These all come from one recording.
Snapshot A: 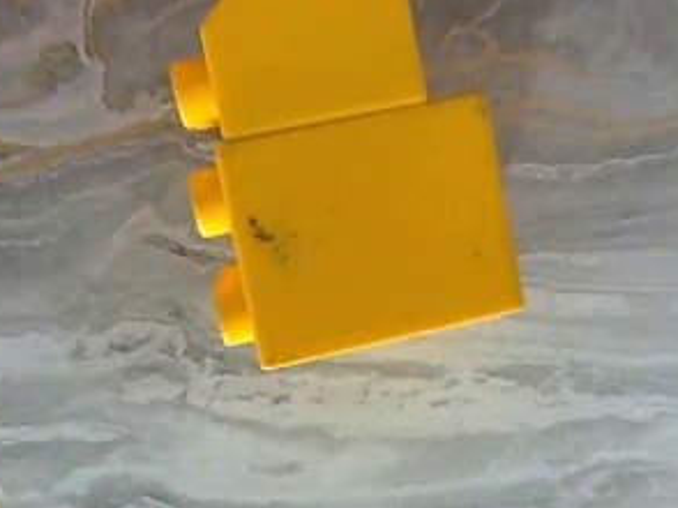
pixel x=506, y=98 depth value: 16 cm
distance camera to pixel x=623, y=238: 16 cm
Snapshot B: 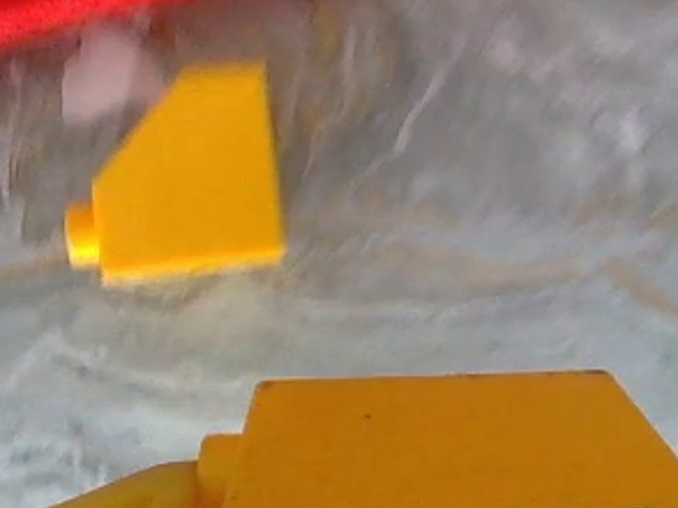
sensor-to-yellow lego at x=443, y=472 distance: 7 cm
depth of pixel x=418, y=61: 18 cm
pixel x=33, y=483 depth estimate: 18 cm
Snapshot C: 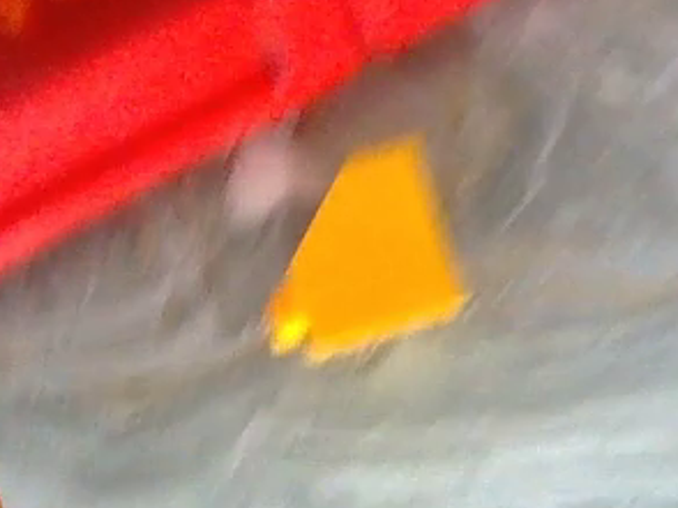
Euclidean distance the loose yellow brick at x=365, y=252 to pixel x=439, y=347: 4 cm
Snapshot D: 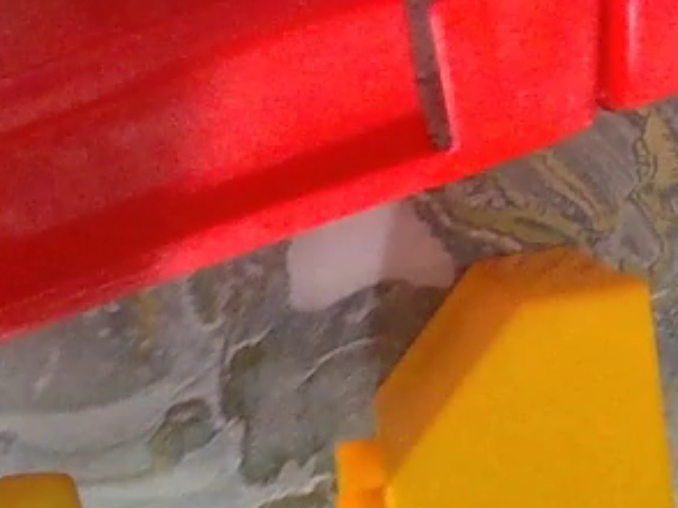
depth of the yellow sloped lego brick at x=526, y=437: 9 cm
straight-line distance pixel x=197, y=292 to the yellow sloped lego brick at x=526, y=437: 5 cm
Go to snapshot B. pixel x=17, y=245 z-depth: 17 cm
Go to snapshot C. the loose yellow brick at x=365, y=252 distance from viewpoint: 16 cm
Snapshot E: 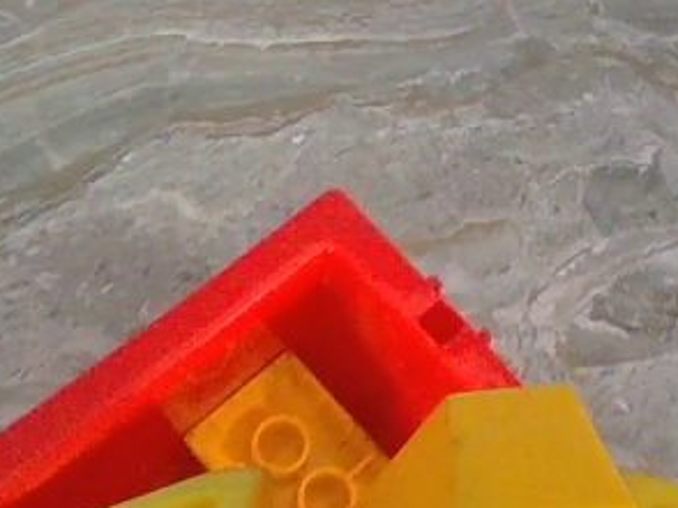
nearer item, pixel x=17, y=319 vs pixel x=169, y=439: pixel x=169, y=439
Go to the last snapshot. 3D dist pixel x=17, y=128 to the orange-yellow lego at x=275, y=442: 12 cm
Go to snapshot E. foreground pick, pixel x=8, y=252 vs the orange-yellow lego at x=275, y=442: the orange-yellow lego at x=275, y=442
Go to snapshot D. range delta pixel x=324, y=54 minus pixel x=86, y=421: -5 cm
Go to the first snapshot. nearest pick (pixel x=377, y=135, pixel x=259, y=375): pixel x=377, y=135
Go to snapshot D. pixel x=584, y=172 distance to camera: 12 cm
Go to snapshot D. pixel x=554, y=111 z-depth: 8 cm
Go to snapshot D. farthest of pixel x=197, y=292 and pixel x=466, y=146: pixel x=197, y=292
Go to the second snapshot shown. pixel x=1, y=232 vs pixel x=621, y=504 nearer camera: pixel x=621, y=504
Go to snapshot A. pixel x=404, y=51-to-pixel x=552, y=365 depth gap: 4 cm
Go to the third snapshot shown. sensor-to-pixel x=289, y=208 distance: 19 cm
